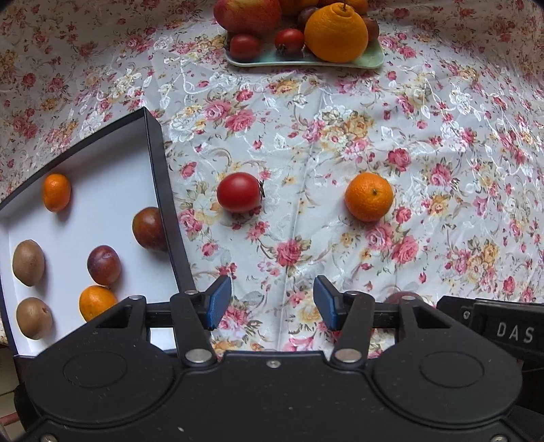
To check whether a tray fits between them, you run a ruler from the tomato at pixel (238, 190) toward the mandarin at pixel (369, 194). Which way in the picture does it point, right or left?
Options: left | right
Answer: right
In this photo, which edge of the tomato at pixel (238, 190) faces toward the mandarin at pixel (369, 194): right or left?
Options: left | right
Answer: right
